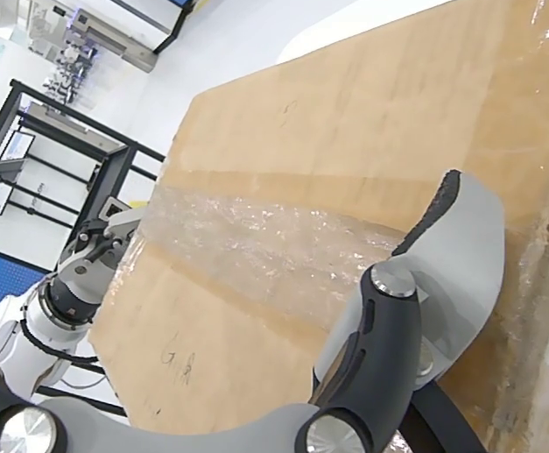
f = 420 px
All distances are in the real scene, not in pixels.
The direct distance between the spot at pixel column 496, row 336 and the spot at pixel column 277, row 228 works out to ten centimetres.
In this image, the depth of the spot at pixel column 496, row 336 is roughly eleven centimetres.
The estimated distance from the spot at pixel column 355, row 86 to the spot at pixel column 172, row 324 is sixteen centimetres.
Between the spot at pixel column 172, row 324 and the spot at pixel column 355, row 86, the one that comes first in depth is the spot at pixel column 355, row 86.
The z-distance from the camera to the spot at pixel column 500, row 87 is thirteen centimetres.
